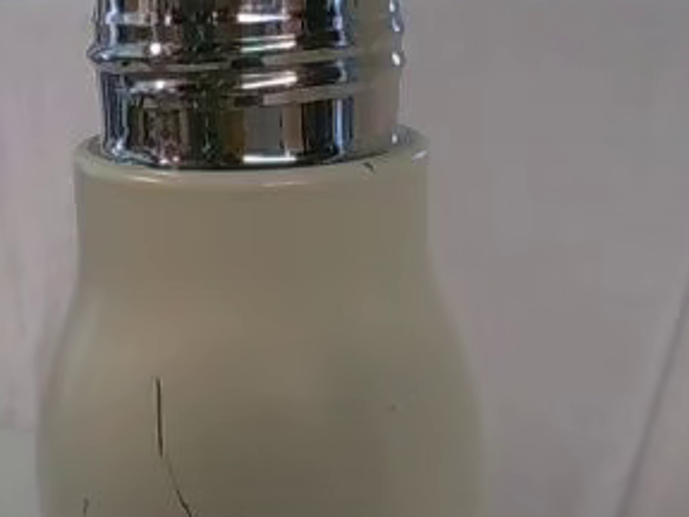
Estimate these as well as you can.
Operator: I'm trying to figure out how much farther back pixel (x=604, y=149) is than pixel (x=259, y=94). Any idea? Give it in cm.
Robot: 41.9
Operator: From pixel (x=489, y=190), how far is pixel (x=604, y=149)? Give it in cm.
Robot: 6.4
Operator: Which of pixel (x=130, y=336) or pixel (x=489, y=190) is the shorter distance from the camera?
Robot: pixel (x=130, y=336)
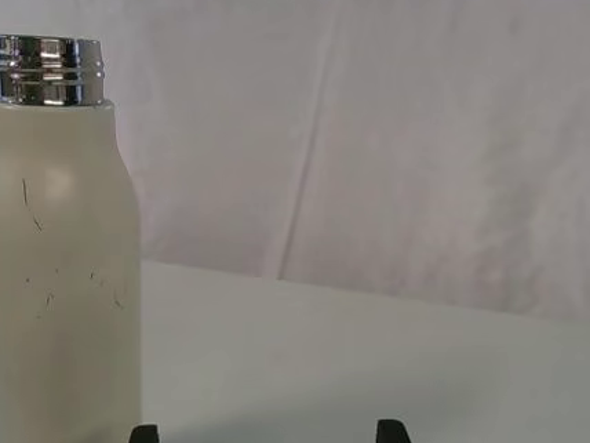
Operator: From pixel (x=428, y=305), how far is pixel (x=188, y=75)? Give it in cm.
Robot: 34.1
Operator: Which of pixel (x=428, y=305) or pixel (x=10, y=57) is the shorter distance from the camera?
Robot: pixel (x=10, y=57)
